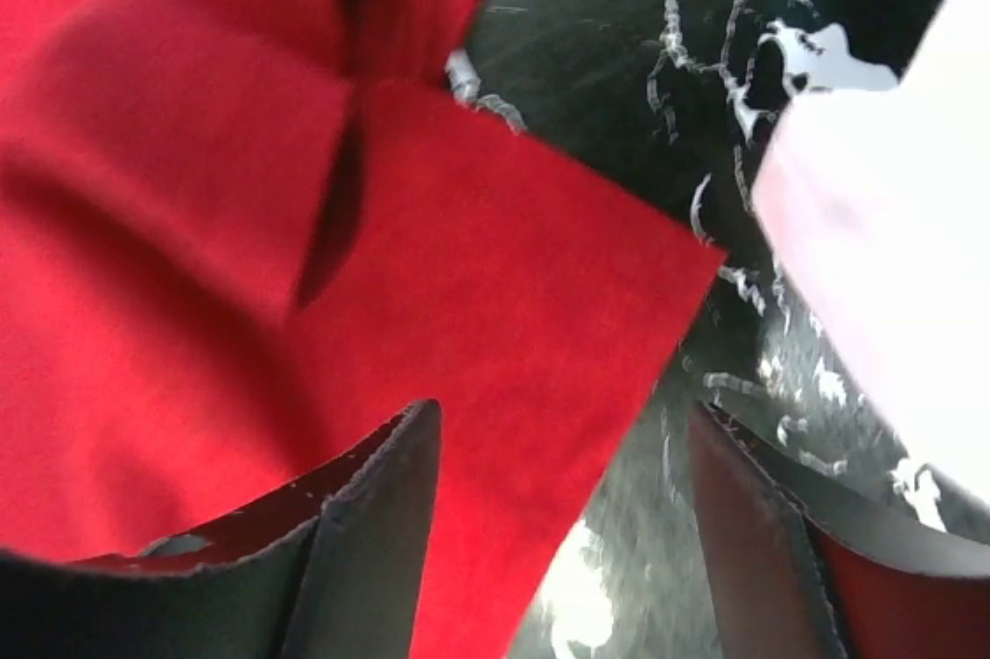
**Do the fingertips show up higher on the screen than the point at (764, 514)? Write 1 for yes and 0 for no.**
1

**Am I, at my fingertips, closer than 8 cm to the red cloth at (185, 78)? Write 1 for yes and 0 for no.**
0

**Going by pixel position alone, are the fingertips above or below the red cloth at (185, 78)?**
below

